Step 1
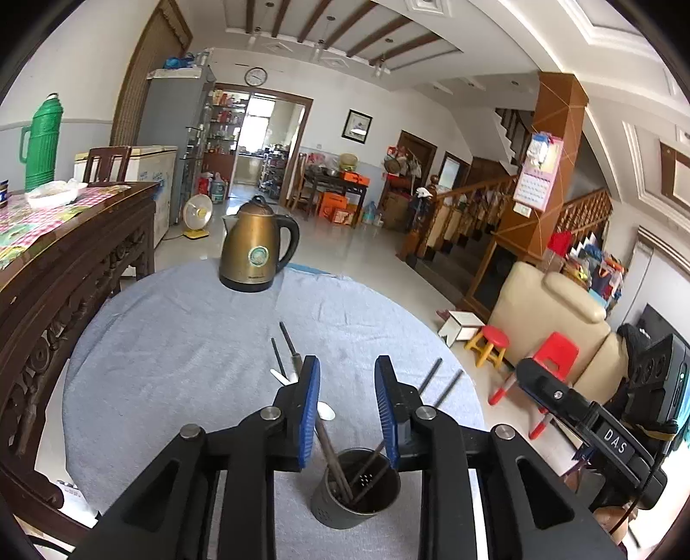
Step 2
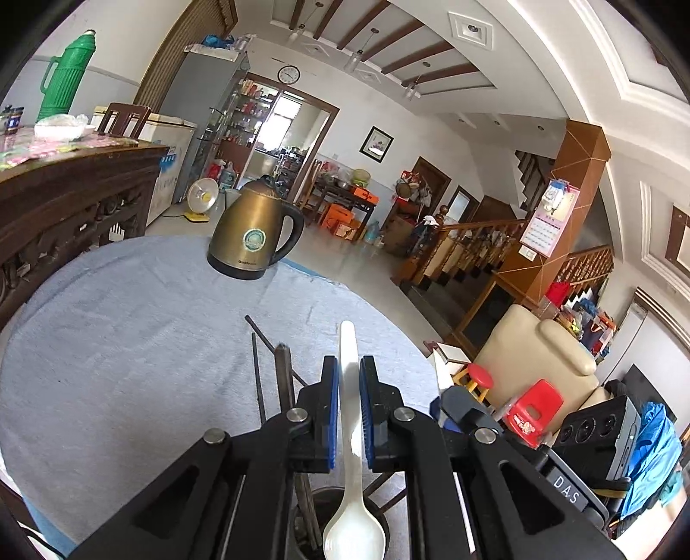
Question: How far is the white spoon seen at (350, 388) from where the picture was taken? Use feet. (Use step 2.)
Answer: roughly 0.4ft

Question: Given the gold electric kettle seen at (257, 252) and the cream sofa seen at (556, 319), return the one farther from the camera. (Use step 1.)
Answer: the cream sofa

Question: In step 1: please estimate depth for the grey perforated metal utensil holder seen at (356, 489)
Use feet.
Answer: roughly 0.8ft

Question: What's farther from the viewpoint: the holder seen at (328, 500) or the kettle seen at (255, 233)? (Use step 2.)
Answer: the kettle

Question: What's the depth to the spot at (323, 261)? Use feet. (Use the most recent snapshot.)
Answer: roughly 9.6ft

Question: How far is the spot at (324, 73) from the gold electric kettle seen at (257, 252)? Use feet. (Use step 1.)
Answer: roughly 15.2ft

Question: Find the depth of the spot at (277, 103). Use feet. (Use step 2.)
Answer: roughly 11.4ft

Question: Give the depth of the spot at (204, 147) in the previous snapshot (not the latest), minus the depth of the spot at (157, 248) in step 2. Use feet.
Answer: 8.7ft

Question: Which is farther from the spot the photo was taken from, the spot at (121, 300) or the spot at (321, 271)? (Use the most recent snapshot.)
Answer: the spot at (321, 271)

